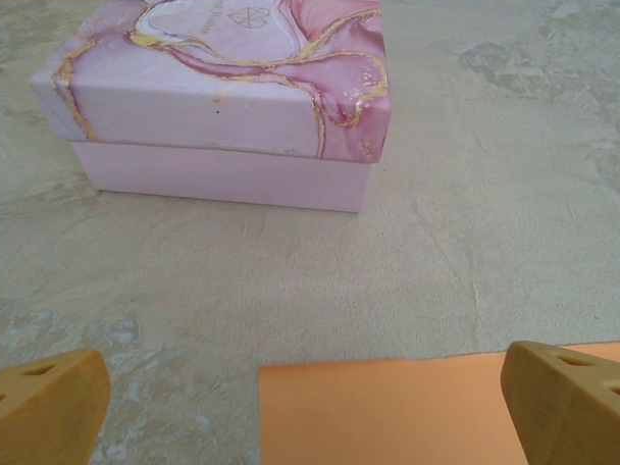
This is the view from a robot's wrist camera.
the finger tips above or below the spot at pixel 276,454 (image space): above
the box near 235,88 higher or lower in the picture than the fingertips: higher
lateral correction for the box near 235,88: left
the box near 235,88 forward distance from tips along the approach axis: 10.0 centimeters
